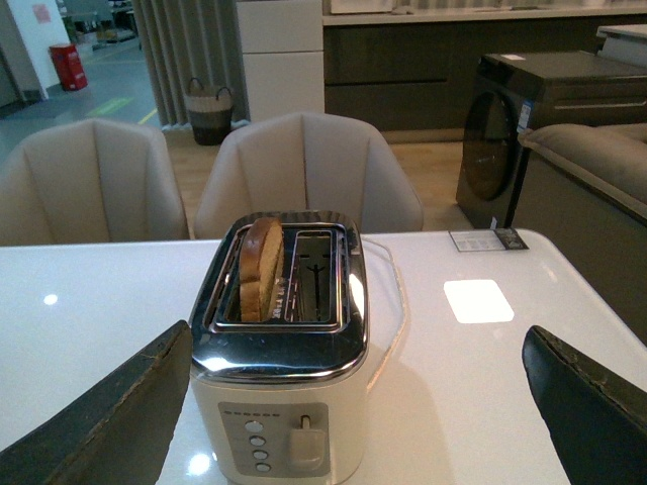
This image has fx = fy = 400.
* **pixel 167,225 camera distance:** 89.1 cm
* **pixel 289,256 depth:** 41.3 cm
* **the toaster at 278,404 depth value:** 29.3 cm
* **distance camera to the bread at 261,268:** 34.8 cm
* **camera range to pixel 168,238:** 89.6 cm
